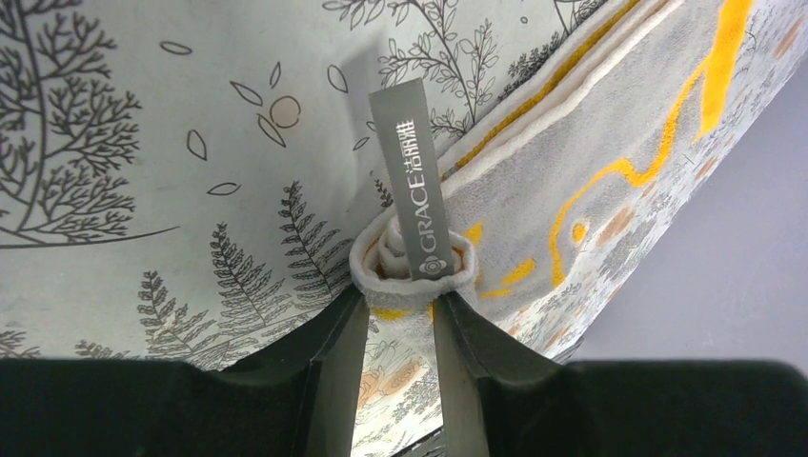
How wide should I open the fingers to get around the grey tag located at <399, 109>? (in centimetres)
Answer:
1.3 centimetres
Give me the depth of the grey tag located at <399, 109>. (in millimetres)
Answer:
102 millimetres
